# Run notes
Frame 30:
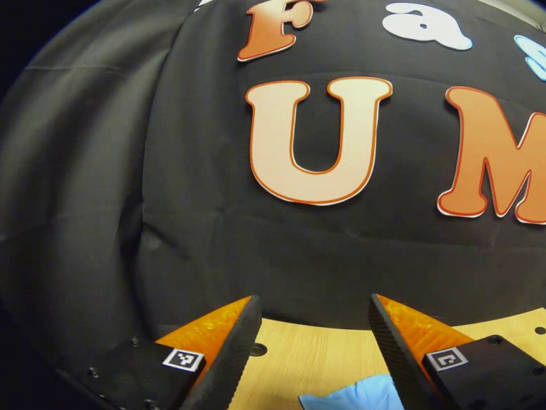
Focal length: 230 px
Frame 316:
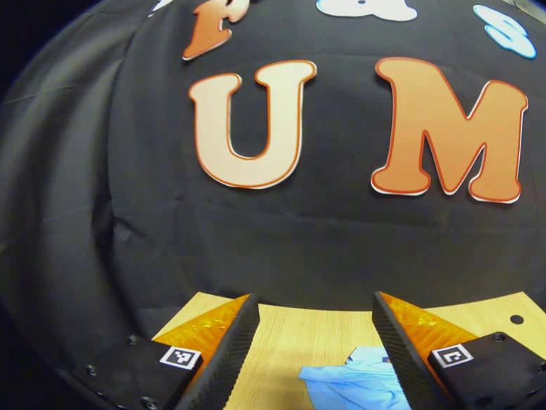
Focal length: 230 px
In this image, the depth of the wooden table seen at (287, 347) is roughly 49 centimeters.
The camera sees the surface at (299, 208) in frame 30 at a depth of 50 centimeters.
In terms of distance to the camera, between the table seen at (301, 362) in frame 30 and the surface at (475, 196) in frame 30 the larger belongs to the table seen at (301, 362) in frame 30.
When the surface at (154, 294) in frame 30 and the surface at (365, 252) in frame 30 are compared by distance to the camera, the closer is the surface at (365, 252) in frame 30.
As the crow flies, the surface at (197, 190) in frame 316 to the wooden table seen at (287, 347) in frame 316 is 52 centimeters.
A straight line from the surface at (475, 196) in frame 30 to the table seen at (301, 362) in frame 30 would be 57 centimeters long.
